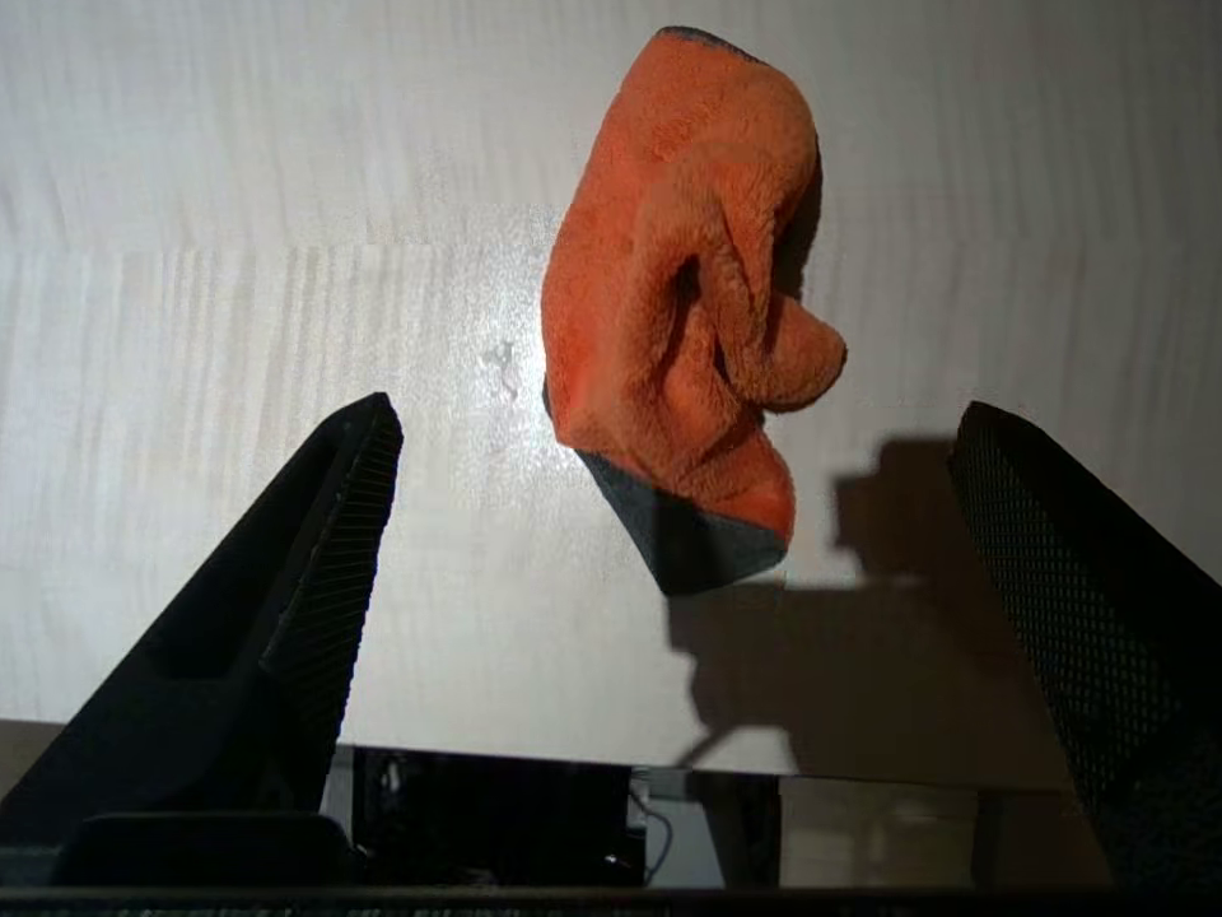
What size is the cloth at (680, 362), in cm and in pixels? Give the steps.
True size ≈ 17.0 cm
Endpoints: (628, 532), (772, 67)
Size in pixels = √((772 − 628)² + (532 − 67)²) = 487 px
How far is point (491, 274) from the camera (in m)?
0.32
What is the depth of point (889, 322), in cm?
30.3
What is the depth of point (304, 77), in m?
0.33
